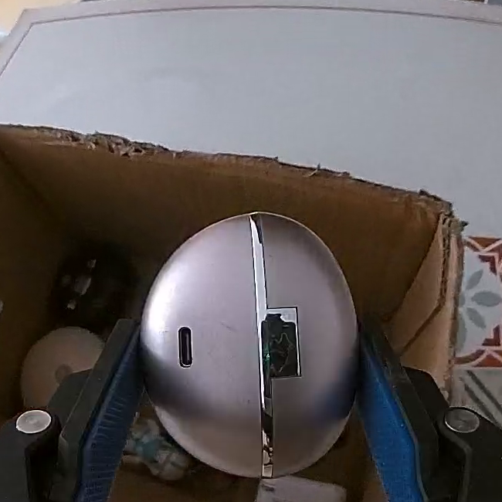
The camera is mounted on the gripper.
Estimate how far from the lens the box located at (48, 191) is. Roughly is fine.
260 mm
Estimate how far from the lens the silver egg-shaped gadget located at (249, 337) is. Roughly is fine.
97 mm
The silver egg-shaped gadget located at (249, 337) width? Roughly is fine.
49 mm
